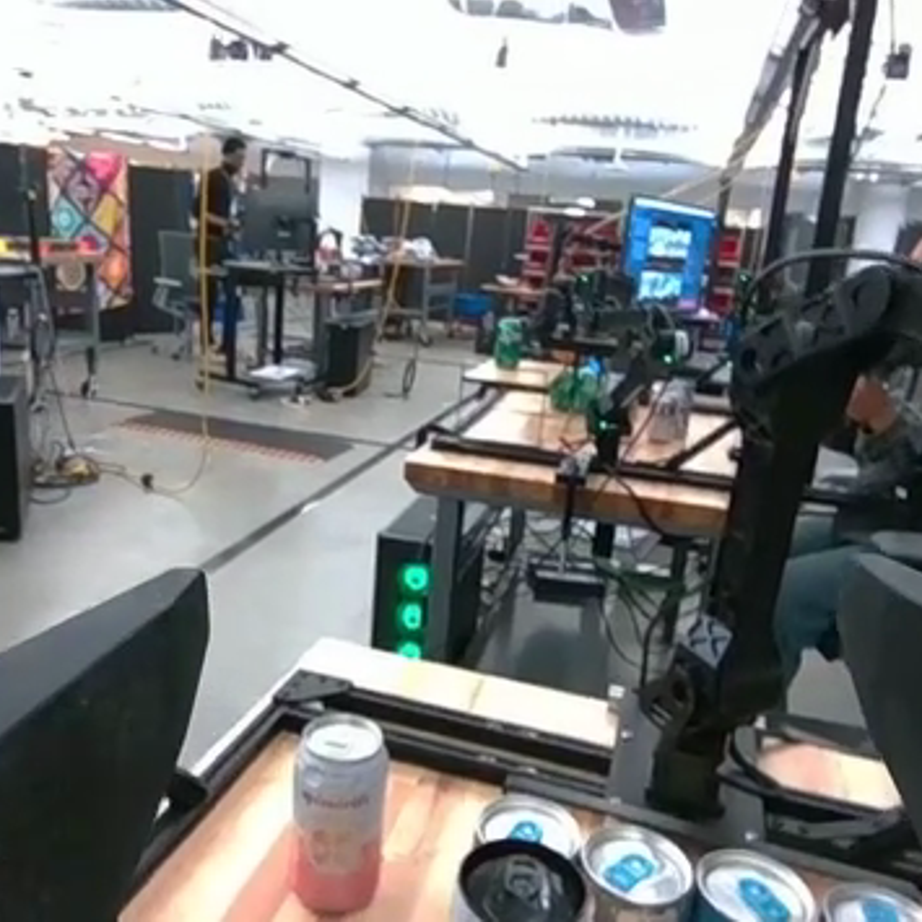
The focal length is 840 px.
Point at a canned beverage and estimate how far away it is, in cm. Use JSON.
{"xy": [338, 790], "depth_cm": 55.4}
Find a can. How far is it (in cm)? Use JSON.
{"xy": [640, 879], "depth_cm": 38.8}
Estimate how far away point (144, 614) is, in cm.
9.0
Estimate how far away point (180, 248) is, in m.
5.92
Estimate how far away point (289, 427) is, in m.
5.34
